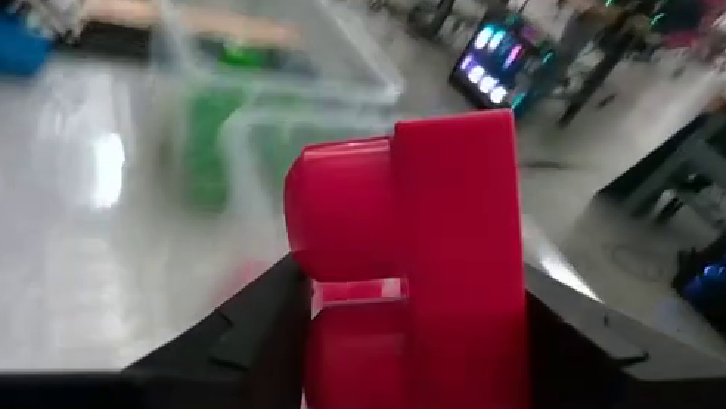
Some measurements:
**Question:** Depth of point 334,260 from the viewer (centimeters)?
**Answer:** ~8.7 centimeters

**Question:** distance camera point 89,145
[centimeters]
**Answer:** ~42.2 centimeters

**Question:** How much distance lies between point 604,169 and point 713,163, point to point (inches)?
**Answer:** ~28.0 inches

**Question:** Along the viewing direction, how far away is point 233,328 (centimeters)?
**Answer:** ~6.7 centimeters

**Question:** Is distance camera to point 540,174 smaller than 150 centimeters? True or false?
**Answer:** false

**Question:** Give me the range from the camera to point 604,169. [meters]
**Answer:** ~3.173 meters

